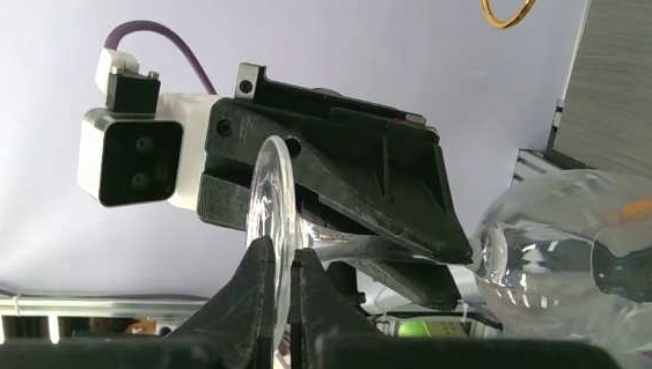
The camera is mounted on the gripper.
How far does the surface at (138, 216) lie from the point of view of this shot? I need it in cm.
Approximately 77.0 cm.
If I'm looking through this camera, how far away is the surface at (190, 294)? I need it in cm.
I'd estimate 82.8 cm.
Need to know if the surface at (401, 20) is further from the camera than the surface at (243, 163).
yep
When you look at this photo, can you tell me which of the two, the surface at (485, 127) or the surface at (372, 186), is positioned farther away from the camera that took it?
The surface at (485, 127) sits farther back.
